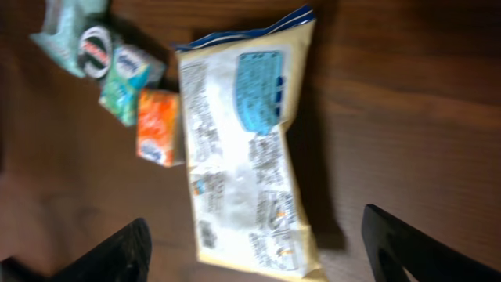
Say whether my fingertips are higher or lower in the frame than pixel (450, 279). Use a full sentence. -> The fingertips are higher in the frame.
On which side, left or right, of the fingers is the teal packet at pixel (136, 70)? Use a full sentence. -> Relative to my fingers, the teal packet at pixel (136, 70) is on my left.
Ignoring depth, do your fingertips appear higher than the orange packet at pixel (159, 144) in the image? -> No.
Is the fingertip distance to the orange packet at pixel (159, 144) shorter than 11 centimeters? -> No.
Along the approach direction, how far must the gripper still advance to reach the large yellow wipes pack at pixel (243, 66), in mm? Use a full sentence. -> Looking down the gripper's axis, the fingertips are behind the large yellow wipes pack at pixel (243, 66) by 115 millimeters.
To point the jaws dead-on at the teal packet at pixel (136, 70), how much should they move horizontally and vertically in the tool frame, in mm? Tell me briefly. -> Shift 113 millimeters to the left and 29 millimeters up.
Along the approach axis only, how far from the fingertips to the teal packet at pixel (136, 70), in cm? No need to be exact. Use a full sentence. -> The fingertips would come level with the teal packet at pixel (136, 70) after a forward move of 19 centimeters.
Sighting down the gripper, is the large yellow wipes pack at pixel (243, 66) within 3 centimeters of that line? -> No.
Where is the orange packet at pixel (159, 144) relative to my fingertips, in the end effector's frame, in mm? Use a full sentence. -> It's 89 millimeters to the left, 37 millimeters down and 154 millimeters forward in the gripper's frame.
